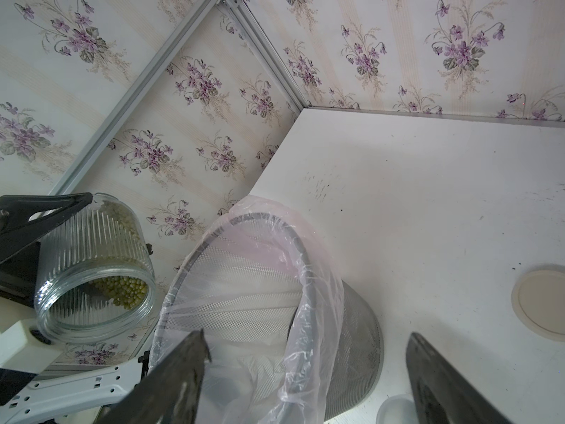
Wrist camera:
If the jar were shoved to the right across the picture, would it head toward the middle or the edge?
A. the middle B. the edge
A
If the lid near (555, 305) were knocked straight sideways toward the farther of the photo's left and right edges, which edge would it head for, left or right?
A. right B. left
B
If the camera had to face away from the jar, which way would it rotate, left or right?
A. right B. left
A
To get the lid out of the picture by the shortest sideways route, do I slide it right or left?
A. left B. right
B
